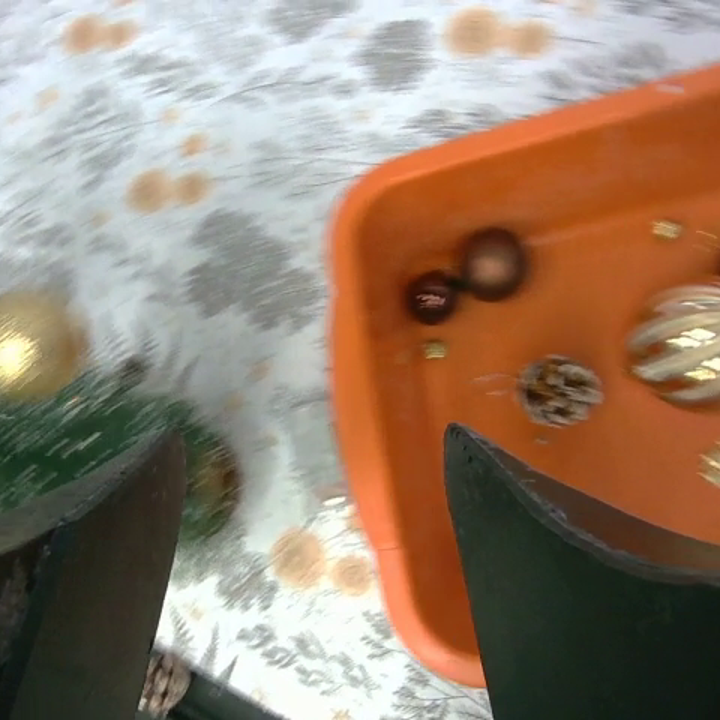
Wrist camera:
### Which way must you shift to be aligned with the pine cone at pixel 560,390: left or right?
right

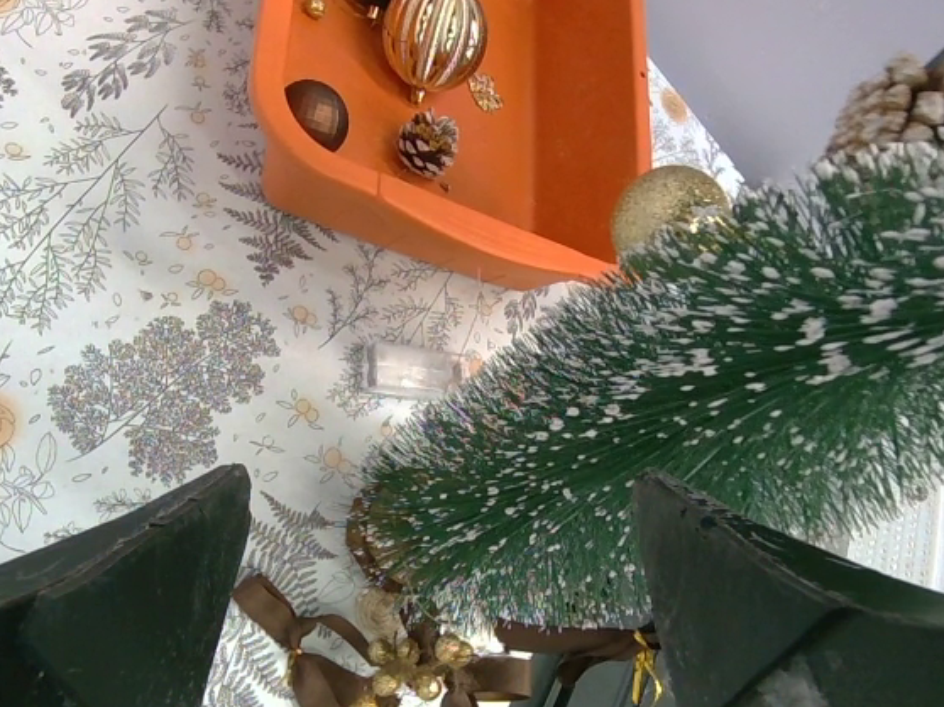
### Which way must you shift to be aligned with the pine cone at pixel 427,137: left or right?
left

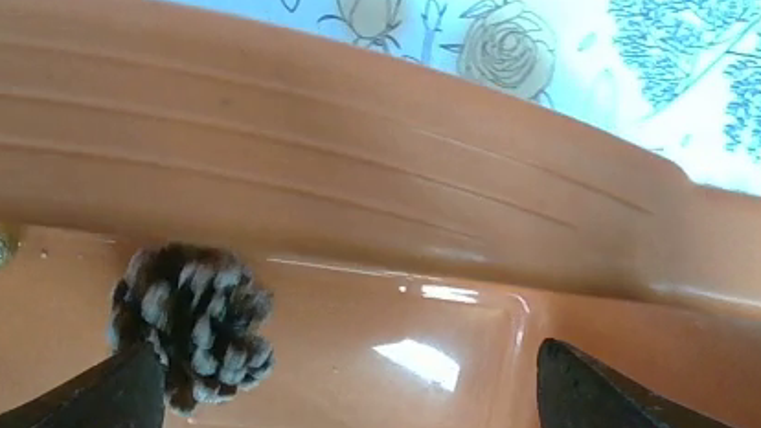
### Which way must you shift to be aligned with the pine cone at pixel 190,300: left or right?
left

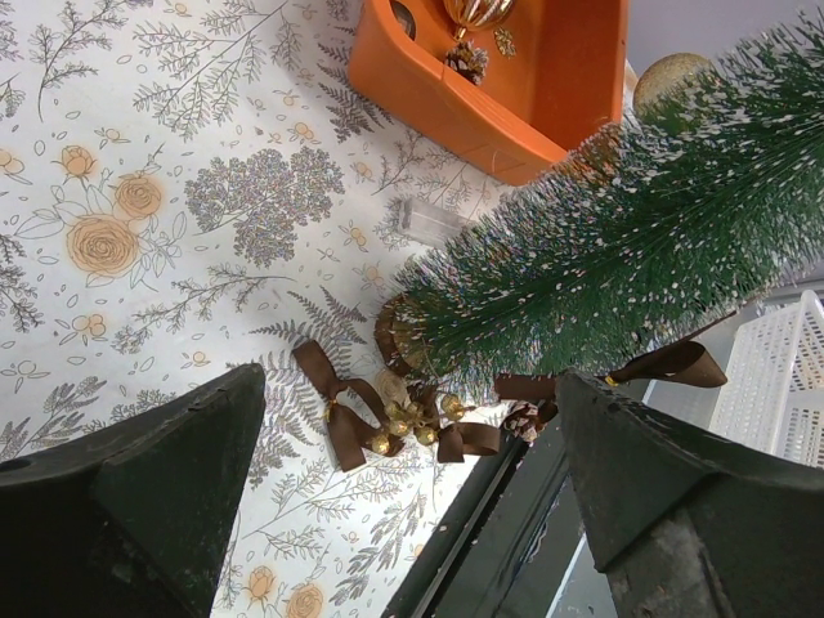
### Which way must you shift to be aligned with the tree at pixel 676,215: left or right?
right

